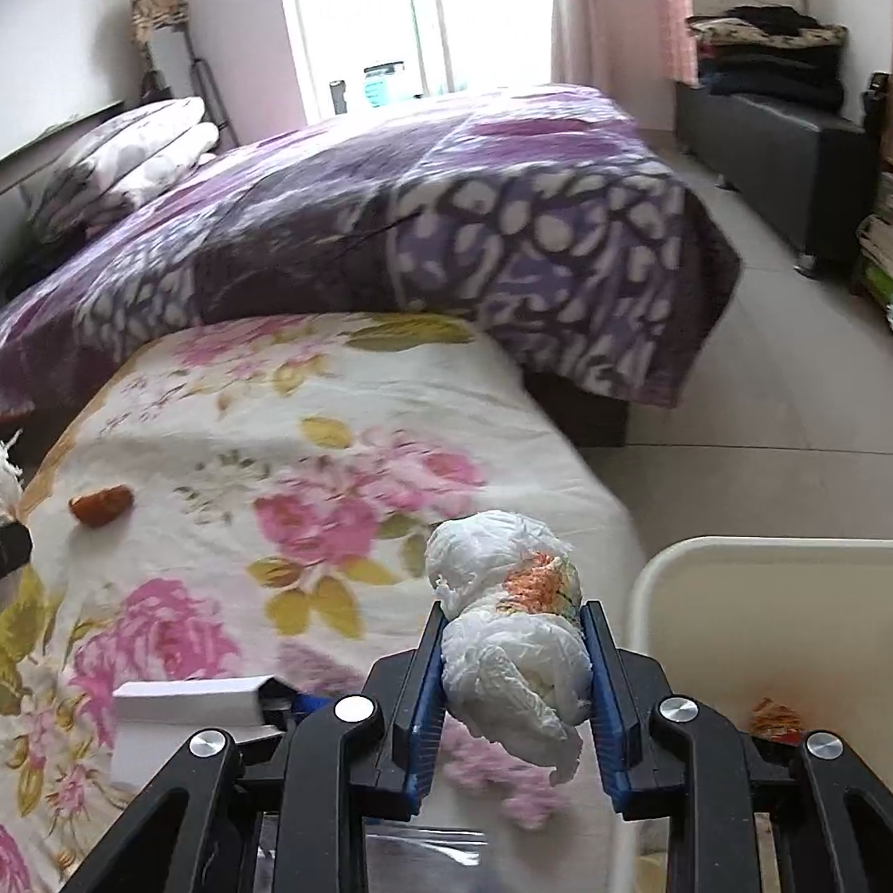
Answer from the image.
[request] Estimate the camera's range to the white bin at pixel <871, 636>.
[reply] around 266 mm
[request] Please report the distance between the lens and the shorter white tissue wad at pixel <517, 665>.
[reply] around 90 mm
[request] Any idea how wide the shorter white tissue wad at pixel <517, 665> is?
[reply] around 28 mm
